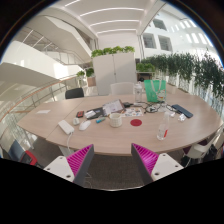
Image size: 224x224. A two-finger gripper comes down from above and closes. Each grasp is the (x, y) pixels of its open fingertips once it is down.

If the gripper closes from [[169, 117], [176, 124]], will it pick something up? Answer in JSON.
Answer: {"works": false, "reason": "misses"}

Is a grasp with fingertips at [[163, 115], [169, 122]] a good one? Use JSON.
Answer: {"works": true}

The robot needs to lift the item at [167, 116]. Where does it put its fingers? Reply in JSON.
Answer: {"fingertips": [[160, 117], [170, 121]]}

